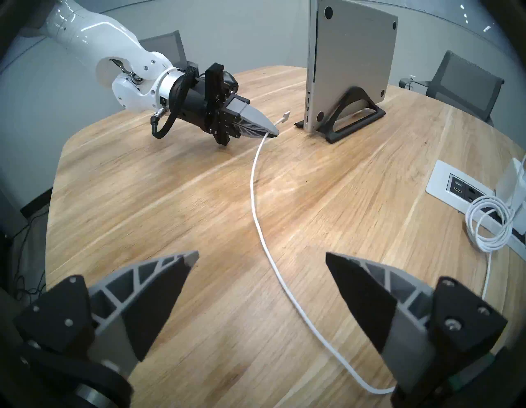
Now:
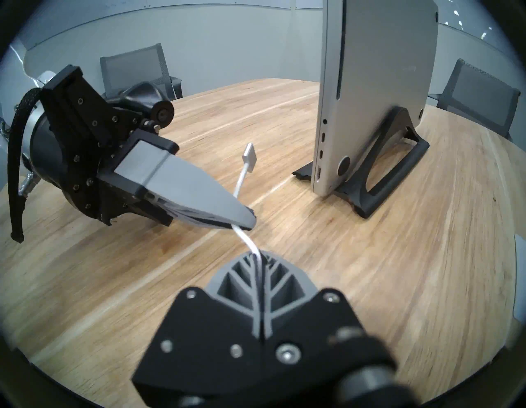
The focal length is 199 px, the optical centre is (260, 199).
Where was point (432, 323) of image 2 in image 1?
[358, 178]
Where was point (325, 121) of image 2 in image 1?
[309, 92]
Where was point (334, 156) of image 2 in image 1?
[314, 109]
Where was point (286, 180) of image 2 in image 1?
[291, 128]
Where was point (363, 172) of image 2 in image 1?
[332, 121]
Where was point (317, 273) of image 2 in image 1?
[304, 160]
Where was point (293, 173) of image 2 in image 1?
[295, 124]
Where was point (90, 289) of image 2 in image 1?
[194, 169]
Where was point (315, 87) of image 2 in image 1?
hidden
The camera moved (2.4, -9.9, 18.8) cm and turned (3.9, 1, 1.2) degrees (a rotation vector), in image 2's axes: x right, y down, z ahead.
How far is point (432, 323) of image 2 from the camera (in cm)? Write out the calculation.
Same point in image 1: (358, 178)
Lens distortion: too large to triangulate
Depth by eye ≈ 10.8 cm
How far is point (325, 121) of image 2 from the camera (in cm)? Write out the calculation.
Same point in image 1: (309, 92)
Lens distortion: small
With the camera's turn undone = (309, 92) rotated by (-3.9, -1, -1.2) degrees = (302, 108)
Disparity in x = 302 - 325 = -23 px
Pixels from centre = 302 - 260 = 42 px
Depth = (focal length · move right - pixels from centre · move ahead) / disparity = (199 · 2.4 - 42 · 18.8) / (-23) = (477.6 - 789.6) / (-23) = -312 / (-23) = 13.6 cm
